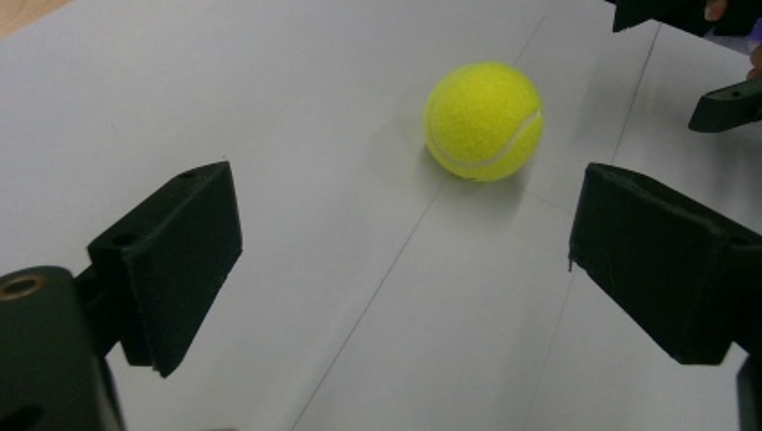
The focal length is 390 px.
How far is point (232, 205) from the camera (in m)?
0.094
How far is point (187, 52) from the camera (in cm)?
26.7
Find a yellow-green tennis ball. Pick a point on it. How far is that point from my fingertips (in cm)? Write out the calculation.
Where the fingertips would meet: at (398, 198), depth: about 10.8 cm
Yellow-green tennis ball: at (482, 117), depth: about 19.5 cm
Ahead = object depth - fingertip depth = 19.5 - 10.8 = 8.7 cm
Right of the fingertips: about 4.6 cm
Down from the fingertips: about -4.5 cm
Straight-line distance = sqrt(ahead^2 + right^2 + down^2) = sqrt(8.7^2 + 4.6^2 + (-4.5)^2) = 10.8 cm
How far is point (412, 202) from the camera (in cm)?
23.3
